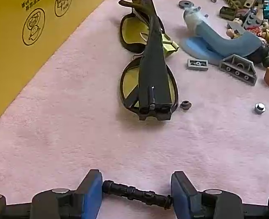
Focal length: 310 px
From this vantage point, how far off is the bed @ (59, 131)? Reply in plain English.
In camera coordinates, the bed @ (59, 131) has a depth of 19.2 centimeters.
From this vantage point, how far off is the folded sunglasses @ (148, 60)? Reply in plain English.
In camera coordinates, the folded sunglasses @ (148, 60) has a depth of 19.9 centimeters.
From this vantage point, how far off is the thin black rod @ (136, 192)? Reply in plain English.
In camera coordinates, the thin black rod @ (136, 192) has a depth of 15.8 centimeters.
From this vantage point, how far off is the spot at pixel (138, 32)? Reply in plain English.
In camera coordinates, the spot at pixel (138, 32) has a depth of 25.8 centimeters.
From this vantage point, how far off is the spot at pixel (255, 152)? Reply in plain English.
In camera coordinates, the spot at pixel (255, 152) has a depth of 18.3 centimeters.
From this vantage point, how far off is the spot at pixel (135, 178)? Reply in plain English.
In camera coordinates, the spot at pixel (135, 178) has a depth of 17.1 centimeters.
